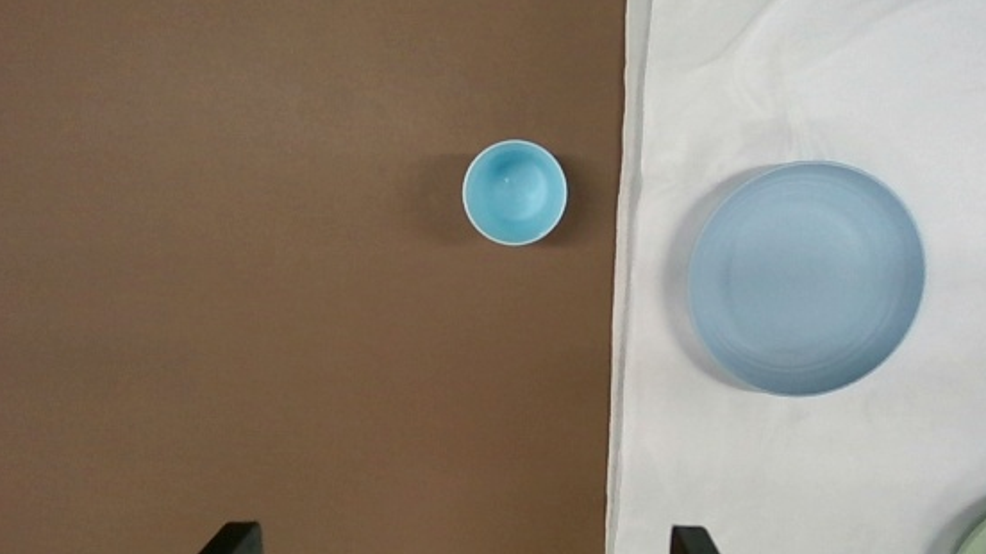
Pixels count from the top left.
### How wide does the blue plate seen at [808, 265] measure? (Unit: mm)
Looks like 201 mm.

### Could you work out the distance between the cloth seen at [890, 41] and the blue plate seen at [808, 265]? (Unit: mm)
I'd say 192 mm.

